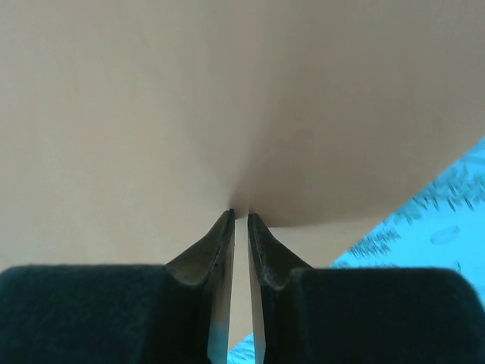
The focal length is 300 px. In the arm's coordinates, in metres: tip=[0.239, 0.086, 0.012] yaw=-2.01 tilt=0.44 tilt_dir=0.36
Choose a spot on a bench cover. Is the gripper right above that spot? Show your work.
Bench cover: pixel (439, 220)
Going straight down, the gripper lands at: (240, 219)
Error right in the picture ≈ 0.084 m
Error up in the picture ≈ 0.019 m
Picture right, in the arm's axes = (cos(yaw), sin(yaw)) = (cos(-2.01), sin(-2.01)) = (-0.425, -0.905)
Picture up, in the arm's axes = (-sin(yaw), cos(yaw)) = (0.905, -0.425)
Move = error right · picture right + error up · picture up = 0.084 · (-0.425, -0.905) + 0.019 · (0.905, -0.425) = (-0.019, -0.084) m
New position = tip + move = (0.239, 0.086) + (-0.019, -0.084) = (0.220, 0.002) m
Distance to move = √((-0.019)² + (-0.084)²) = 0.086 m
Lined up (within 0.02 m)? 0.086 ≥ 0.02, so no
